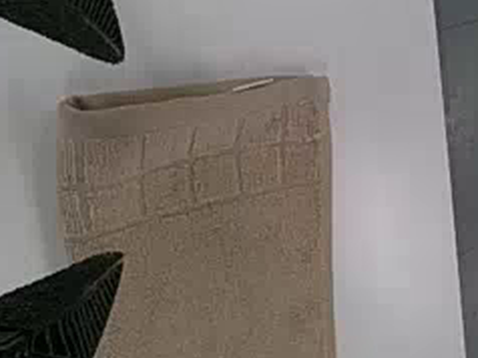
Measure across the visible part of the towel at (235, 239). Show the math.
Physical span ~ 17.4 cm
Edges: (67, 243), (330, 238)
Span in the image = sqrt((330 - 67)**2 + (243 - 238)**2) = 263 px
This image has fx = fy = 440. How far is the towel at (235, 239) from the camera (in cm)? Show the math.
Depth = focal length * physical span / span in the image = 440 * 17.4 / 263 = 29.1 cm
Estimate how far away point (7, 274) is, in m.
0.23
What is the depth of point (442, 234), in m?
0.38
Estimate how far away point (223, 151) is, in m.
0.27
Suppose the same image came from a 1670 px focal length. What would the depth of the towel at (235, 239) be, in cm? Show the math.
Depth = focal length * physical span / span in the image = 1670 * 17.4 / 263 = 110.5 cm
